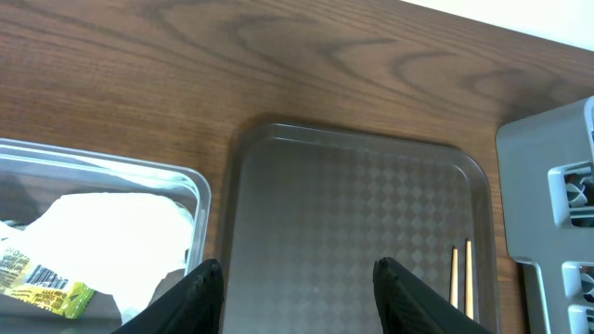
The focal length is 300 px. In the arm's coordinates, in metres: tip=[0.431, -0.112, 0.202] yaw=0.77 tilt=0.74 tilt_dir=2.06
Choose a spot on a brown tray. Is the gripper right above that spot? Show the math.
Brown tray: at (354, 199)
Spot straight below the gripper: (245, 253)
Error right in the picture ≈ 0.112 m
Error up in the picture ≈ 0.056 m
Picture right, in the arm's axes = (cos(yaw), sin(yaw)) = (cos(0.77), sin(0.77)) = (0.718, 0.696)
Picture up, in the arm's axes = (-sin(yaw), cos(yaw)) = (-0.696, 0.718)
Move = error right × picture right + error up × picture up = 0.112 × (0.718, 0.696) + 0.056 × (-0.696, 0.718) = (0.041, 0.118) m
Target = tip + move = (0.431, -0.112) + (0.041, 0.118) = (0.472, 0.006) m
Length of the move = √(0.041² + 0.118²) = 0.125 m
Lined up (within 0.02 m)? 0.125 ≥ 0.02, so no
